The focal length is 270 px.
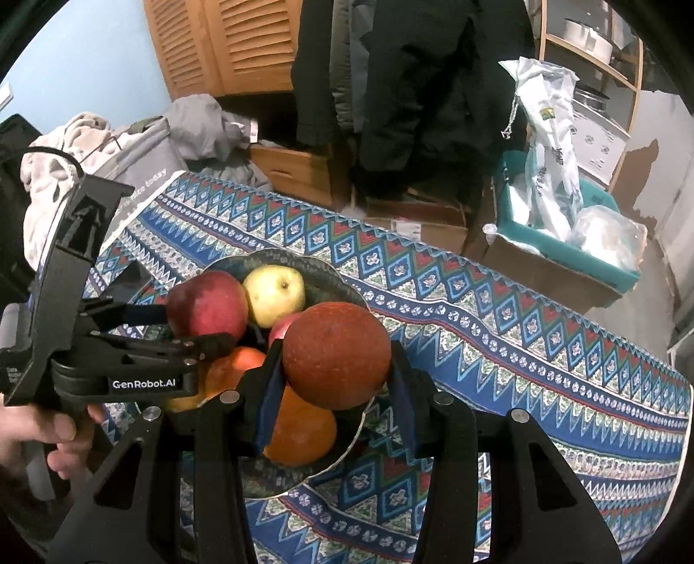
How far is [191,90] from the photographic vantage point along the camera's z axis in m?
0.701

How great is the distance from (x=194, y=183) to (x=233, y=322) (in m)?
0.365

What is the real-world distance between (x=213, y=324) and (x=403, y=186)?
0.717 metres

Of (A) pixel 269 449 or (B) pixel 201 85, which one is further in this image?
(B) pixel 201 85

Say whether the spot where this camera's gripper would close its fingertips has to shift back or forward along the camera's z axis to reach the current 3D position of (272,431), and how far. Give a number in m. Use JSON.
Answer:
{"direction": "back", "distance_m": 0.050}

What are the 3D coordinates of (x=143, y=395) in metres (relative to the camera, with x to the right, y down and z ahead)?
(-0.093, 0.056, 0.097)

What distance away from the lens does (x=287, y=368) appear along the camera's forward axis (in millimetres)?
99

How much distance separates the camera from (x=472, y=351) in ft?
0.717

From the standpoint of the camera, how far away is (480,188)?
0.559 meters

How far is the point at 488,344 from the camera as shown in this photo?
0.227 m

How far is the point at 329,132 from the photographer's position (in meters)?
0.529

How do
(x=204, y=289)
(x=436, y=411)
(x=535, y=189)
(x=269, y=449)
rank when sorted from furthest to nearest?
1. (x=535, y=189)
2. (x=204, y=289)
3. (x=269, y=449)
4. (x=436, y=411)

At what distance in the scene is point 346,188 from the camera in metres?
0.848

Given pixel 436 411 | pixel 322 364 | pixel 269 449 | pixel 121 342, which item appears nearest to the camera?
pixel 436 411

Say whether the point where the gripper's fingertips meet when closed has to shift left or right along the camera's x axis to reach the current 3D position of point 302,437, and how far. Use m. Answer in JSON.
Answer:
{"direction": "left", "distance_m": 0.023}

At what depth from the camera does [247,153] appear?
2.749 feet

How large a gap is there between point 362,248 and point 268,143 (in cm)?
72.9

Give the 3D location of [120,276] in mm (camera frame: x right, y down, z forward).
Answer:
(-349, -7, 332)

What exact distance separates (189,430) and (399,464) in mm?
174

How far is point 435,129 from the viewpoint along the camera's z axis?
473 millimetres

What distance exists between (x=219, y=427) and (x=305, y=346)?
44mm

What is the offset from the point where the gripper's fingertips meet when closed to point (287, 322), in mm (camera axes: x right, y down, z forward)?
(-40, -3, 83)

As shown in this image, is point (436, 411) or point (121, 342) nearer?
point (436, 411)

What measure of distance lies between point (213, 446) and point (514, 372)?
0.268 m

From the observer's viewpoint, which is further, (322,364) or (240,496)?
(322,364)

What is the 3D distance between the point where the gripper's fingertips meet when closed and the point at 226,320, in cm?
10.8

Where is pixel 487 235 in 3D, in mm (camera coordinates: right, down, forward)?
(263, -79, 407)
